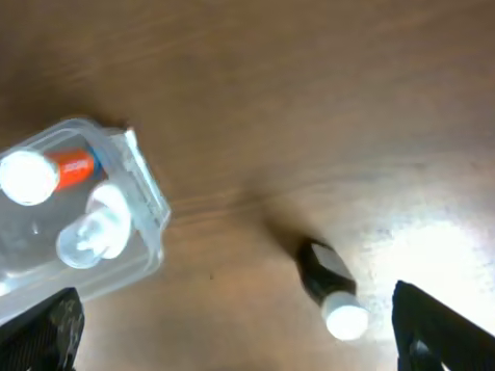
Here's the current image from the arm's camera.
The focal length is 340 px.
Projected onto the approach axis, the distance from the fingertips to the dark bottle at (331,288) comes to 145 millimetres.
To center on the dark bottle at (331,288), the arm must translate right.
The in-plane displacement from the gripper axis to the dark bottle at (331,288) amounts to 88 millimetres to the right and 123 millimetres down.
